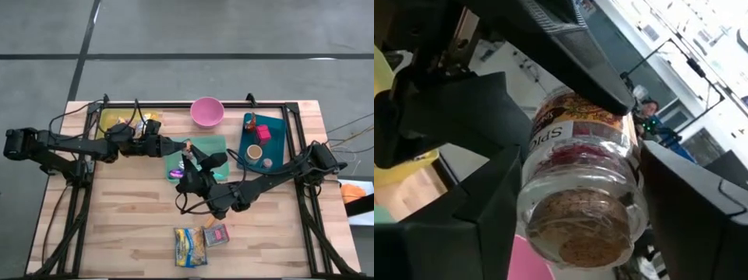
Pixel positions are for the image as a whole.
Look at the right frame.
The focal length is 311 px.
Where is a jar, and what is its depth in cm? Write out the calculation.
Pixel: (580, 186)
Edge pixels: (523, 172), (641, 189)
Size in the image = sqrt((641 - 523)**2 + (189 - 172)**2) = 119 px
True size ~ 3.5 cm
Depth = focal length * true size / size in the image = 311 * 3.5 / 119 = 9.1 cm
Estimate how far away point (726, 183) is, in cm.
7.4
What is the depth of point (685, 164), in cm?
8.6
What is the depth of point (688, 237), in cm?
7.3
